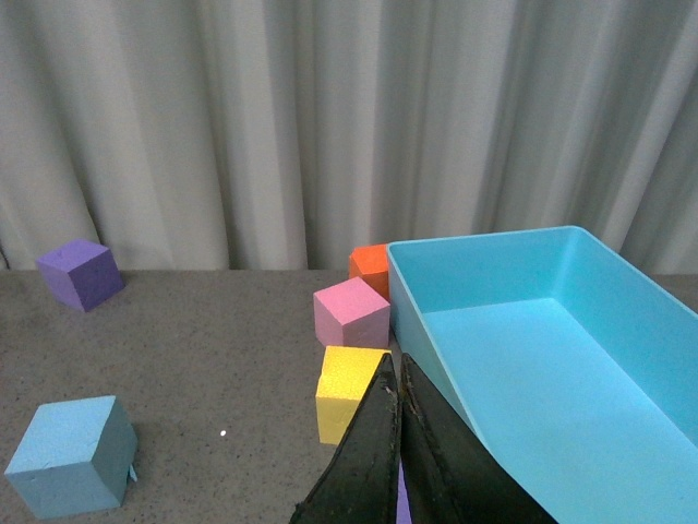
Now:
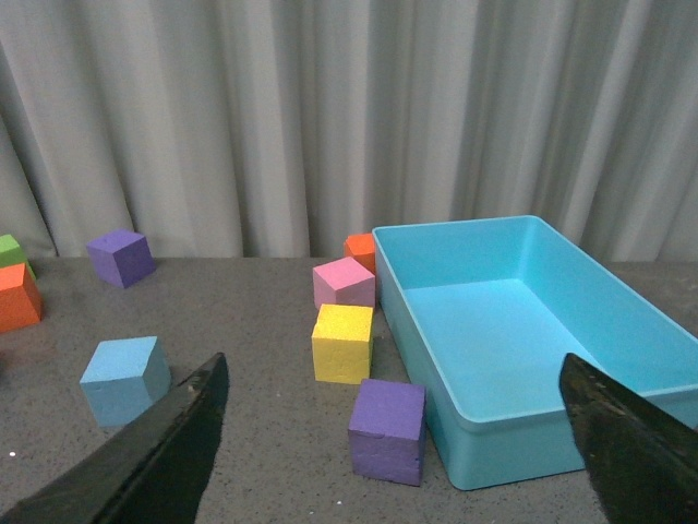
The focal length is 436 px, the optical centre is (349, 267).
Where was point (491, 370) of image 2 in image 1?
[536, 426]
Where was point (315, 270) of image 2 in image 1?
[317, 295]
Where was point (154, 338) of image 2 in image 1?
[112, 399]
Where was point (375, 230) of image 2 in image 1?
[389, 246]
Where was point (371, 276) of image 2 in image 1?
[385, 304]
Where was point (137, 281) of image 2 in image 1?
[102, 301]
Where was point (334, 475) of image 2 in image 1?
out of view
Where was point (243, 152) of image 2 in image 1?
[227, 146]
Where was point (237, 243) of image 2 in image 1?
[221, 253]
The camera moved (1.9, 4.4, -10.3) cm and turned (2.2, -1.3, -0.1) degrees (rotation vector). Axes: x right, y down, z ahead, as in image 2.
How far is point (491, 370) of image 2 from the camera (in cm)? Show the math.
Same point in image 1: (536, 426)
Lens distortion: small
With the camera's turn undone = (536, 426) rotated by (-2.2, 1.3, 0.1) degrees = (550, 447)
Shift in y = 447 - 370 = 77 px
Pixels from centre = 447 - 267 = 180 px
Depth = (focal length * move down - pixels from centre * move ahead) / shift = (436 * 4.4 - 180 * (-10.3)) / 77 = (1918.4 - (-1854)) / 77 = 3772.4 / 77 = 49.0 cm
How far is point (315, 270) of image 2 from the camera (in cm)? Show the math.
Same point in image 1: (317, 295)
Lens distortion: small
With the camera's turn undone = (317, 295) rotated by (-2.2, 1.3, 0.1) degrees = (327, 312)
Shift in y = 312 - 270 = 42 px
Pixels from centre = 312 - 267 = 45 px
Depth = (focal length * move down - pixels from centre * move ahead) / shift = (436 * 4.4 - 45 * (-10.3)) / 42 = (1918.4 - (-463.5)) / 42 = 2381.9 / 42 = 56.7 cm
